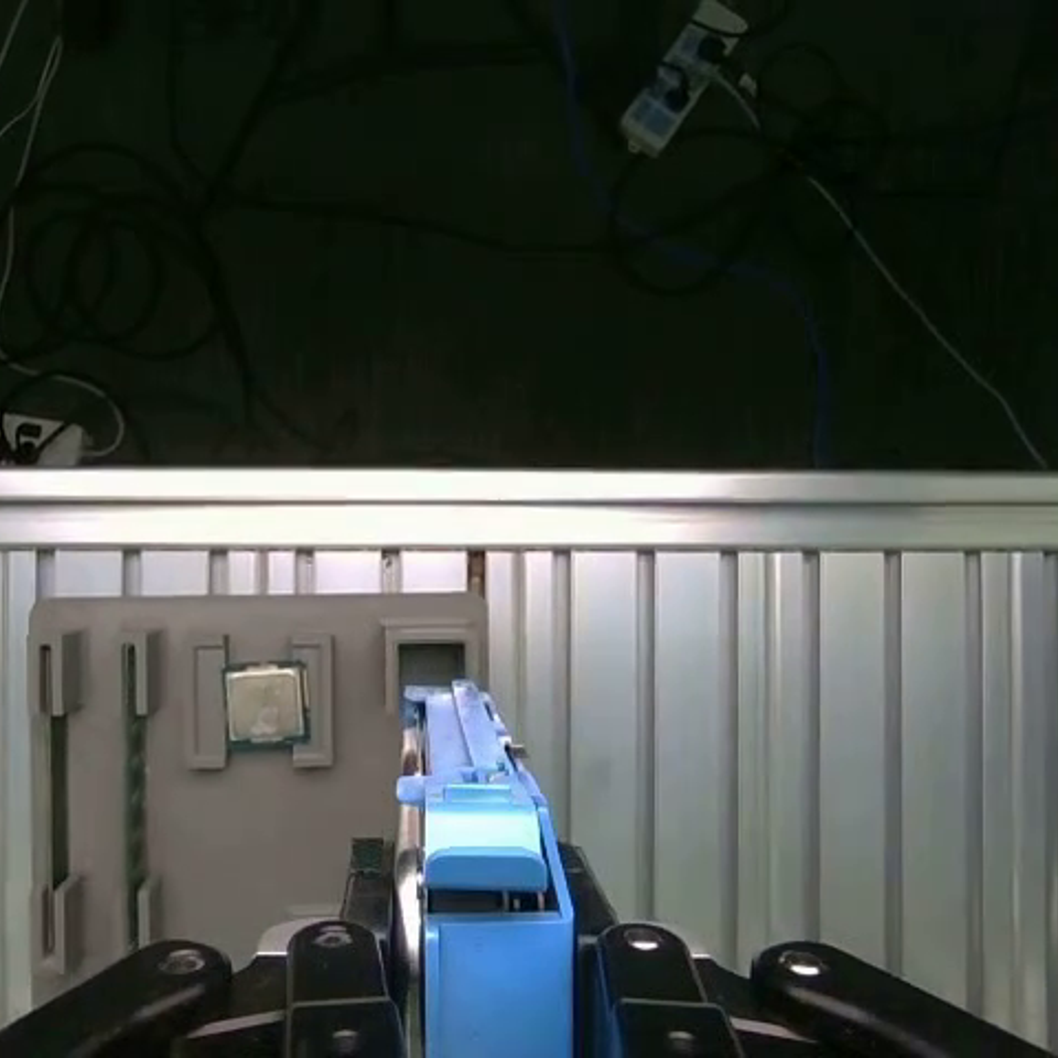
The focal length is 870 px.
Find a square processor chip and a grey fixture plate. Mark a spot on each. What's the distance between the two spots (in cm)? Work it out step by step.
Square processor chip: pixel (265, 708), depth: about 38.1 cm
Grey fixture plate: pixel (265, 860), depth: about 39.3 cm
Gap across the image: about 7.1 cm
Depth gap = 39.3 - 38.1 = 1.2 cm
Total distance = sqrt(gap across the image^2 + depth gap^2) = sqrt(7.1^2 + 1.2^2) = 7.2 cm
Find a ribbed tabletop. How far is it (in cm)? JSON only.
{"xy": [812, 730], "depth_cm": 41.0}
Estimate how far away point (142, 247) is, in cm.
123.0
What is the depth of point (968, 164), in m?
1.26
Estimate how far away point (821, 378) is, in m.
1.26
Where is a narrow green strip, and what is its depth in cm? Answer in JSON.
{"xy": [135, 770], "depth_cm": 38.2}
